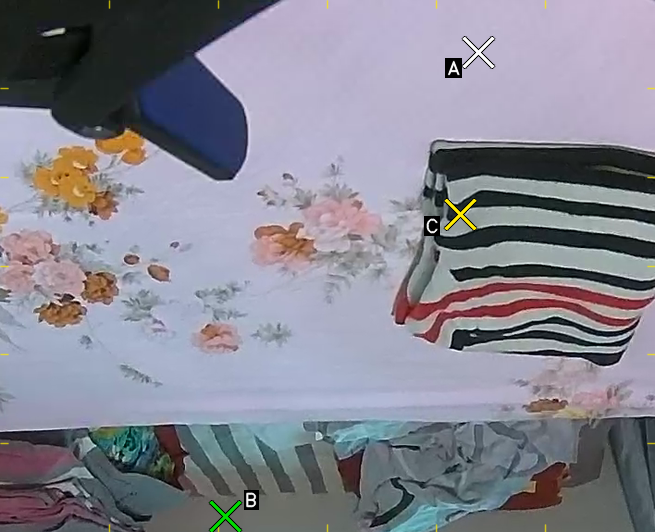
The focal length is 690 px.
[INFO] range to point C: 0.53m
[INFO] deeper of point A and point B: point B
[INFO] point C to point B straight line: 1.90m
